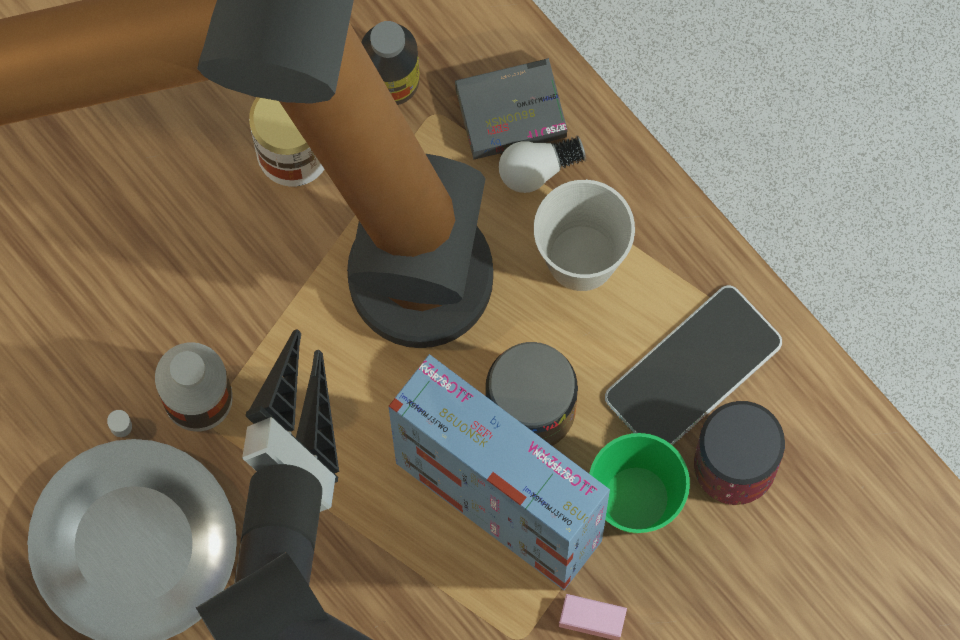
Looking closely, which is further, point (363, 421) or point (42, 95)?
point (363, 421)

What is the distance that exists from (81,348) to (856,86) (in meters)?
1.090

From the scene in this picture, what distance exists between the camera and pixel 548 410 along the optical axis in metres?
3.510

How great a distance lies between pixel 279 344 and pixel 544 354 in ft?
0.863

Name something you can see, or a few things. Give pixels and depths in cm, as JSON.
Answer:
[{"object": "cup", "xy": [583, 233], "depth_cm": 365.4}, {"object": "jar", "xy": [535, 388], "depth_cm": 351.4}]

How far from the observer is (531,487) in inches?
131.48

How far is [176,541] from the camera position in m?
3.596

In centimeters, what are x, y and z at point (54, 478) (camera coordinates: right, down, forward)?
(-37.7, 14.0, 359.3)

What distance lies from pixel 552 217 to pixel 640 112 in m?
0.782

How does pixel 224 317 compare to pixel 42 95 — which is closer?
pixel 42 95

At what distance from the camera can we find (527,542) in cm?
348.7

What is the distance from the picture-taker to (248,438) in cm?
318.6

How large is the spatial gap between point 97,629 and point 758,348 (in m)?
0.637

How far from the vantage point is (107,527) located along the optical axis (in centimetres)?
359.9

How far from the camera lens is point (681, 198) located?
3.665m

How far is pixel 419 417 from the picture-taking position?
335.3 centimetres

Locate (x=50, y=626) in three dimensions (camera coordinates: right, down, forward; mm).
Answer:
(-379, 271, 3584)
